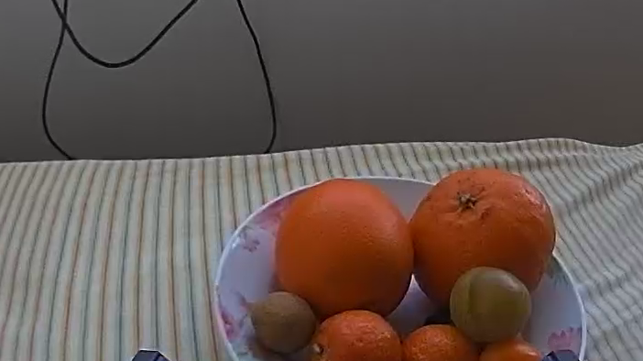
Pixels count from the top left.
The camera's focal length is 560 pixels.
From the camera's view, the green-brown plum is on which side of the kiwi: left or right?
right
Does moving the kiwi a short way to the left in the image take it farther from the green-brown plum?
yes
